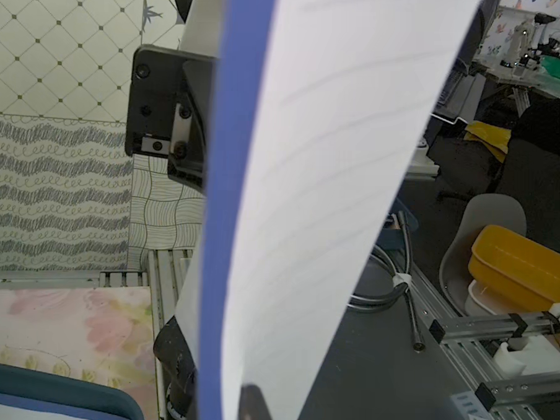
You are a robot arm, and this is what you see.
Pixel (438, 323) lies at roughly 81.9cm from the camera.
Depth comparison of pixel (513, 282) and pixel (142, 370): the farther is pixel (513, 282).
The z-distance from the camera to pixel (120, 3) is 56.0cm.
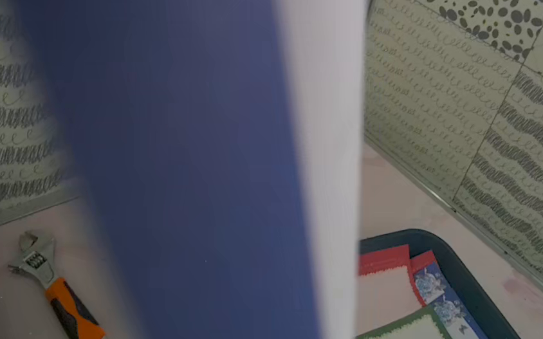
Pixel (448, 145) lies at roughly 80.9cm from the camera.
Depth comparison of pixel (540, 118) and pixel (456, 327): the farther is pixel (540, 118).
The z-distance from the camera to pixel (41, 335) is 51.8cm.
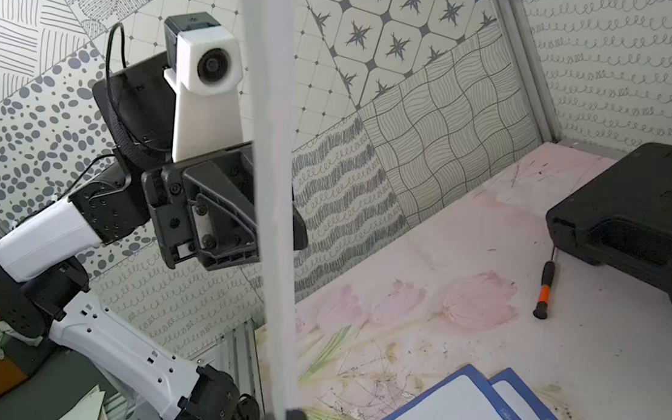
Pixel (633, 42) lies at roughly 65.3cm from the camera.
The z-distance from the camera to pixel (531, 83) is 86.6cm.
